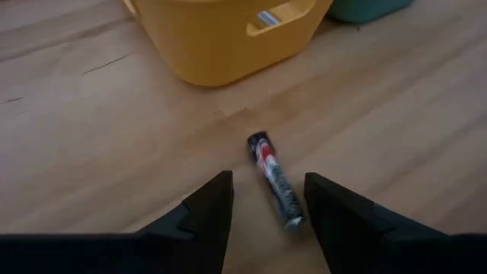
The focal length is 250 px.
[request] Tell me how to nudge the arm so it's aiming right at the battery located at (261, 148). [millimetres]
[reply] left by 3 mm / up by 13 mm
[request] What is the forward (approach-axis) distance from the jaw tips to the battery, in millimetres?
[reply] 7 mm
